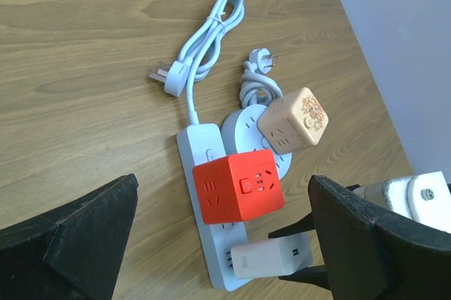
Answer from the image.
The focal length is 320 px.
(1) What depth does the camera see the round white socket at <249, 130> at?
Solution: about 38.0 cm
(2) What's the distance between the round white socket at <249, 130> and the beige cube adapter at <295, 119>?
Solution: about 5.9 cm
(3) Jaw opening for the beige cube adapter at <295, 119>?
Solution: about 7.7 cm
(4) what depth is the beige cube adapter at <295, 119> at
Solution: about 35.0 cm
